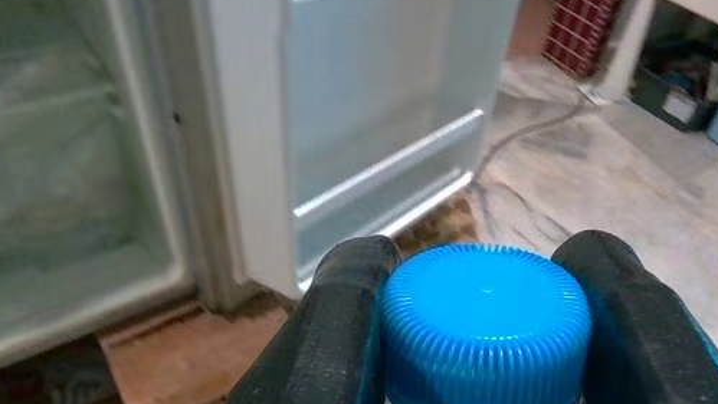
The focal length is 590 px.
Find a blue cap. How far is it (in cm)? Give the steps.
Pixel: (488, 324)
Endpoints: (386, 347), (586, 347)
Size in pixels = 586 − 386 = 200 px
Actual size ≈ 2.5 cm
Distance from the camera = focal length × actual size ÷ size in pixels = 590 × 2.5 ÷ 200 = 7.4 cm
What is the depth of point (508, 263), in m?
0.086
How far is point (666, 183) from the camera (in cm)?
135.3
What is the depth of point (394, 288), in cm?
8.0
